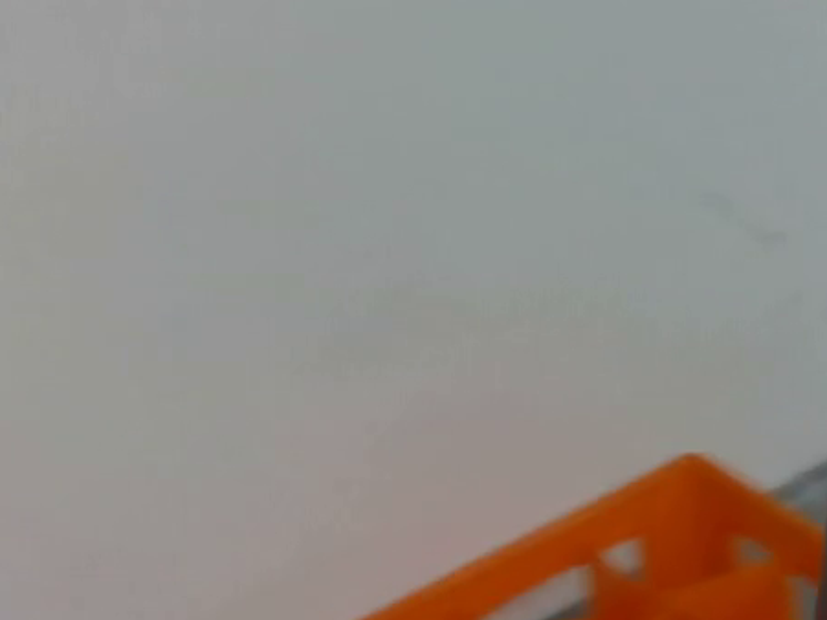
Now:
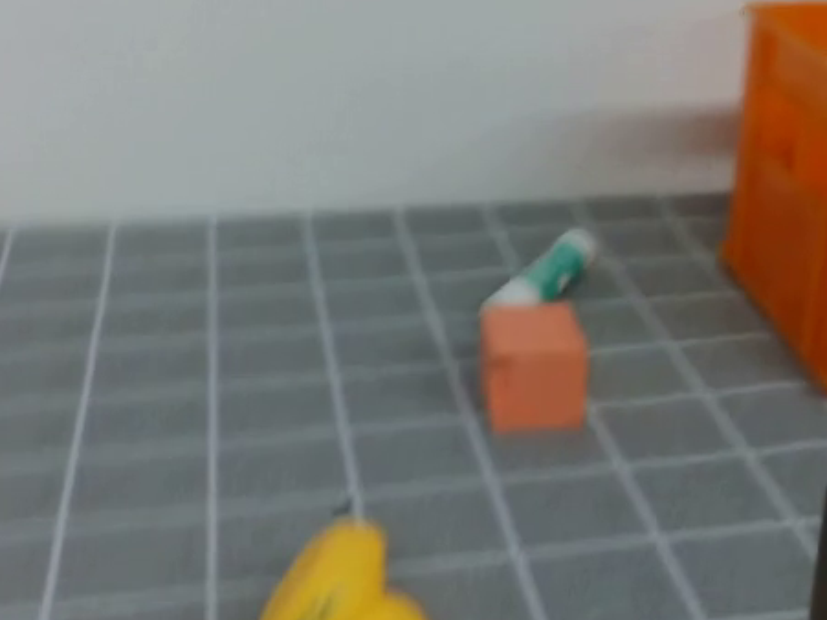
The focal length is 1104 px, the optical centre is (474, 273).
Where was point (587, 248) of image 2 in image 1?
out of view
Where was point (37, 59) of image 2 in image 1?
out of view
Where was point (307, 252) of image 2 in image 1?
out of view
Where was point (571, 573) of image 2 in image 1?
out of view
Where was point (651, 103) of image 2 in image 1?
out of view
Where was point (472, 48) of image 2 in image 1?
out of view
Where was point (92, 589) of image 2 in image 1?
out of view
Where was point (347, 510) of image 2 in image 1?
out of view
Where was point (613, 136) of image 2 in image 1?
out of view
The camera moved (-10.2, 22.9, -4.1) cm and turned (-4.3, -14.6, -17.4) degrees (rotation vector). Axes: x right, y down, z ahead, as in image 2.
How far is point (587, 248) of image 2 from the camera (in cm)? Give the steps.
Match in image 1: out of view, so can't triangulate
Depth by eye ~ 54.1 cm
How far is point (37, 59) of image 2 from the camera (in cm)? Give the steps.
Match in image 1: out of view, so can't triangulate
Depth by eye ~ 54.4 cm
